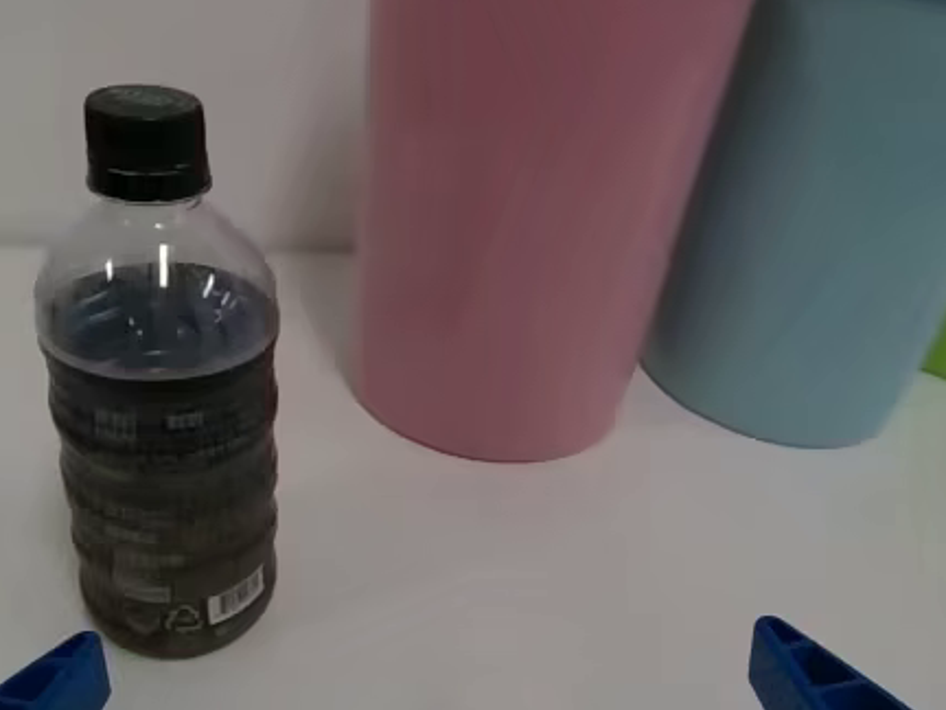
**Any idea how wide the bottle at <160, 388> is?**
6.3 centimeters

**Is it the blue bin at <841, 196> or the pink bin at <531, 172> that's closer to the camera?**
the pink bin

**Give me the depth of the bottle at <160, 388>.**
23.4 centimeters

